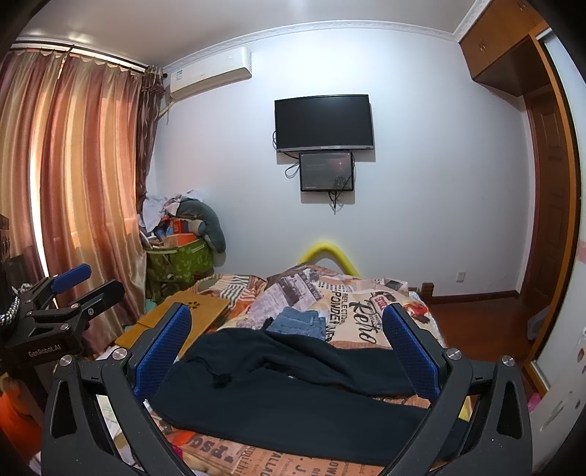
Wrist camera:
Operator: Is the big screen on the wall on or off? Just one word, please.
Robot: Off
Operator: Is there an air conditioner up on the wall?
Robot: Yes, a white air conditioner is mounted high on the wall.
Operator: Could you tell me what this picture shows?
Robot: It shows a tall bedroom with pale walls, long curtains and dark clothes spread over a patterned bed, with a black gripper with blue pads in the foreground.
Operator: camera distance: the point at (210, 310) less than the spot at (265, 227)? Write 1 for yes and 0 for no.
Robot: 1
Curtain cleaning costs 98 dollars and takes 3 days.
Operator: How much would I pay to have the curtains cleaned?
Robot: 98 dollars
Operator: What's the spatial distance between the spot at (265, 227) and the point at (210, 310)? A rough figure will do.
Robot: The vector from the spot at (265, 227) to the point at (210, 310) has a length of 102 centimeters.
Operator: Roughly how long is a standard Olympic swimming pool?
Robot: An Olympic swimming pool is 50 metres long.
